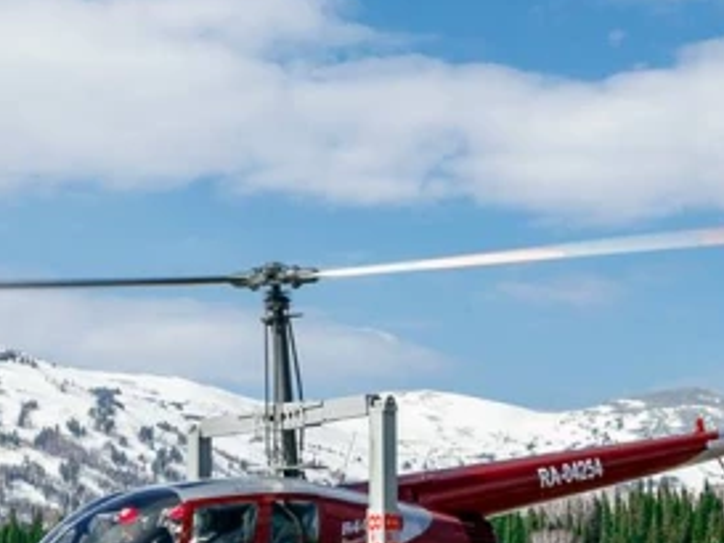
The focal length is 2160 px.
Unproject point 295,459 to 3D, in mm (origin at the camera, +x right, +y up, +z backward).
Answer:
(-631, -1793, -20551)

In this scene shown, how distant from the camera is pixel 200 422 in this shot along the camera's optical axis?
21.6 m

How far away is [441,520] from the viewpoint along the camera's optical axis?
2117cm

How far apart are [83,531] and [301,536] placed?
208cm

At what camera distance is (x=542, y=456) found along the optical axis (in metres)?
23.2

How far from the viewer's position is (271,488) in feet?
64.3

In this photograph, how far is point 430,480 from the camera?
71.3 feet

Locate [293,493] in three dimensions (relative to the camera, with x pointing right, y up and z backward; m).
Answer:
(-0.63, -2.04, -19.73)

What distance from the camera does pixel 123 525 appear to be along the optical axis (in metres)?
18.8

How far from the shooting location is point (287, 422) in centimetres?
2032

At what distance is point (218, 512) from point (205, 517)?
14 centimetres

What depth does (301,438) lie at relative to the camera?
20.7m

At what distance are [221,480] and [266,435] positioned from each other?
4.38 feet

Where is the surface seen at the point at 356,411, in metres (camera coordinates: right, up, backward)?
(-0.05, -1.24, -19.11)

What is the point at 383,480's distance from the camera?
1888 cm
